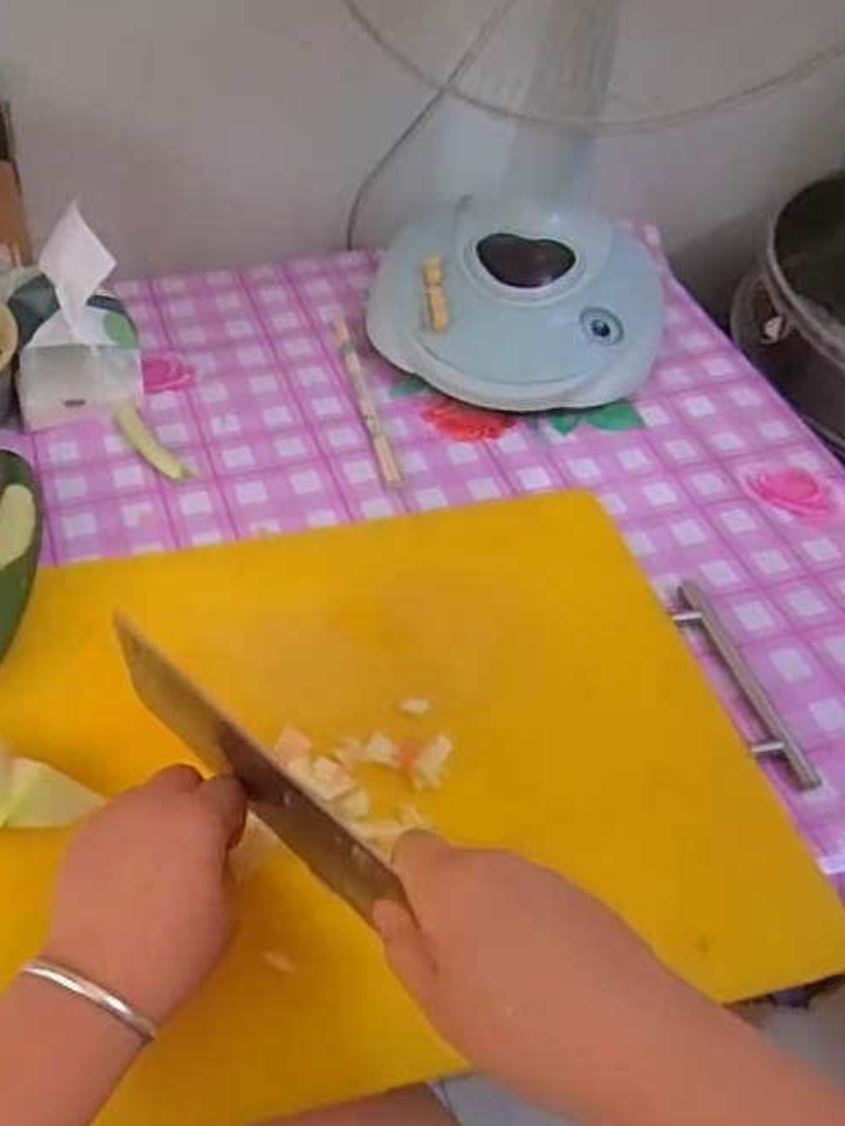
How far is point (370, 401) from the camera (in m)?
0.740
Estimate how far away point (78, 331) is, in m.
0.646
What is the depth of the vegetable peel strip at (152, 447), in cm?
69.0
